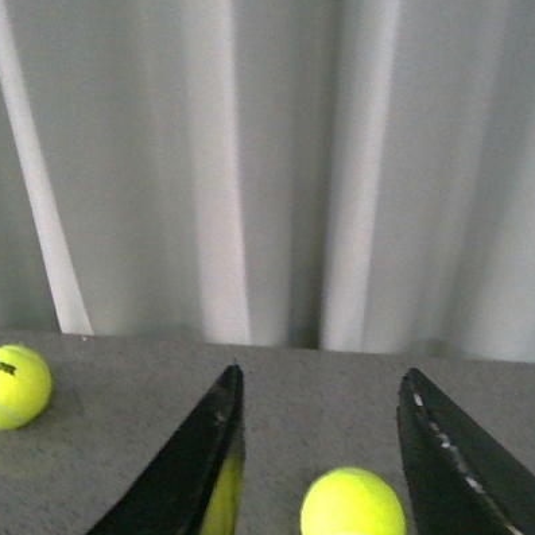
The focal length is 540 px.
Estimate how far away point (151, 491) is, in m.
0.068
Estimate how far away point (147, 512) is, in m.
0.065
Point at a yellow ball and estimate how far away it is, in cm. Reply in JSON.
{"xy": [352, 516], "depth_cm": 32.2}
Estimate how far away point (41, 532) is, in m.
0.379
